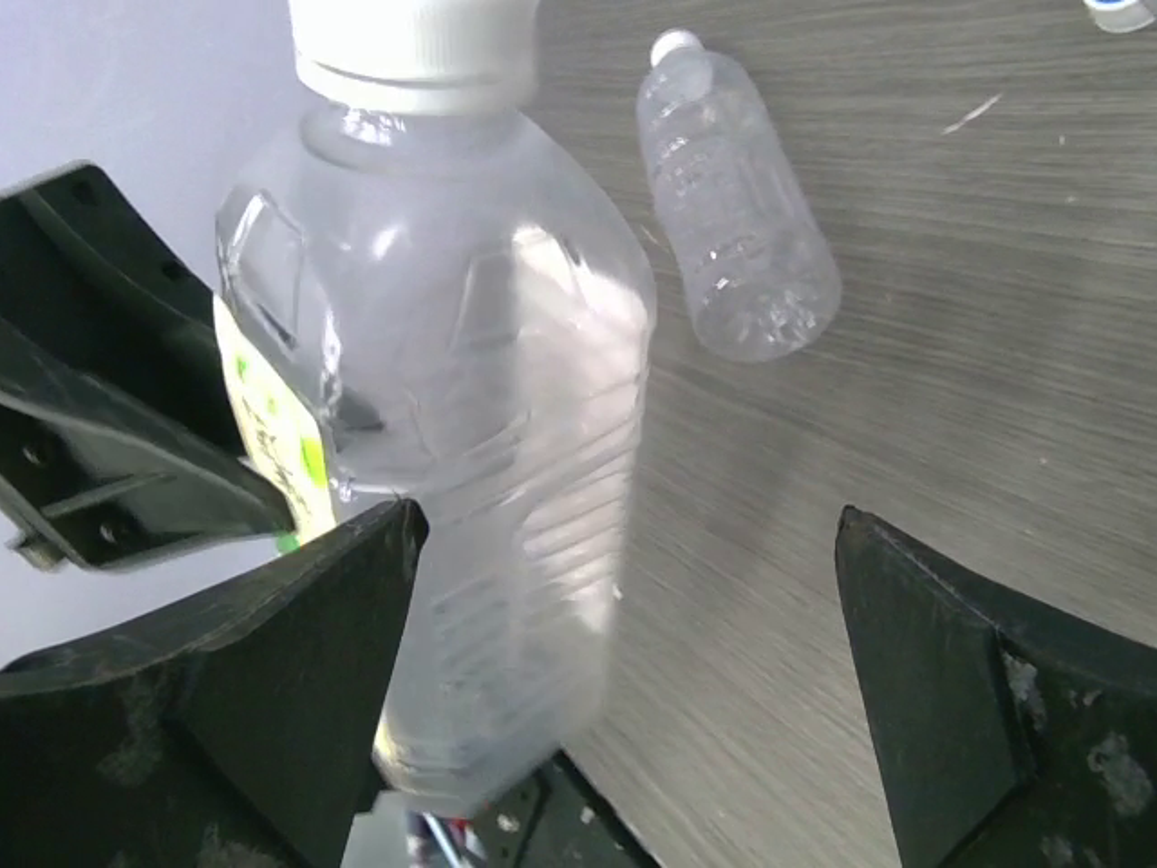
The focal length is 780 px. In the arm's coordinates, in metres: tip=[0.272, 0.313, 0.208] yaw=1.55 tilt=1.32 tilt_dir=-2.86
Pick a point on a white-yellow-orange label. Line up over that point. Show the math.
White-yellow-orange label: at (284, 443)
Where the gripper would land: (1050, 594)
Offset right in the image ≈ -0.053 m
Offset up in the image ≈ 0.018 m
Image right, in the arm's axes = (cos(yaw), sin(yaw)) = (cos(1.55), sin(1.55)) = (0.021, 1.000)
Image up, in the arm's axes = (-sin(yaw), cos(yaw)) = (-1.000, 0.021)
Move = offset right · image right + offset up · image up = -0.053 · (0.021, 1.000) + 0.018 · (-1.000, 0.021) = (-0.019, -0.053) m
New position = tip + move = (0.272, 0.313) + (-0.019, -0.053) = (0.253, 0.260) m
Length of the move = √((-0.019)² + (-0.053)²) = 0.056 m
Lined up already (within 0.02 m)? 0.056 ≥ 0.02, so no
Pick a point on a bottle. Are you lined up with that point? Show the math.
Bottle: at (731, 207)
Where the gripper would land: (1050, 594)
Offset right in the image ≈ -0.075 m
Offset up in the image ≈ 0.159 m
Image right, in the arm's axes = (cos(yaw), sin(yaw)) = (cos(1.55), sin(1.55)) = (0.021, 1.000)
Image up, in the arm's axes = (-sin(yaw), cos(yaw)) = (-1.000, 0.021)
Move = offset right · image right + offset up · image up = -0.075 · (0.021, 1.000) + 0.159 · (-1.000, 0.021) = (-0.161, -0.072) m
New position = tip + move = (0.272, 0.313) + (-0.161, -0.072) = (0.111, 0.241) m
Length of the move = √((-0.161)² + (-0.072)²) = 0.176 m
Lined up (within 0.02 m)? 0.176 ≥ 0.02, so no
